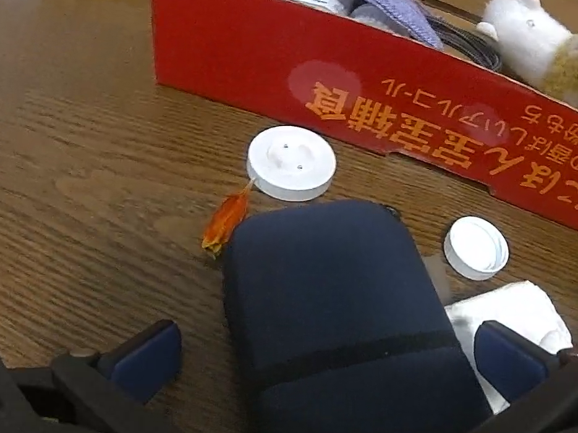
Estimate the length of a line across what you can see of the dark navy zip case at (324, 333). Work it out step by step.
Physical size: about 6.9 cm
Endpoints: (233, 350), (445, 311)
Apparent size = sqrt((445 - 233)^2 + (350 - 311)^2) = 216 px
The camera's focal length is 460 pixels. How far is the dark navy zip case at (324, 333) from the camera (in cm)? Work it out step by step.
Distance = focal length * physical size / apparent size = 460 * 6.9 / 216 = 14.7 cm
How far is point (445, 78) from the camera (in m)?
0.185
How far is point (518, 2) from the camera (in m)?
0.283
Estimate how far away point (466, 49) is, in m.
0.324
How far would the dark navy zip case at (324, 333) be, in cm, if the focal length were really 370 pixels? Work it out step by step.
Distance = focal length * physical size / apparent size = 370 * 6.9 / 216 = 11.8 cm
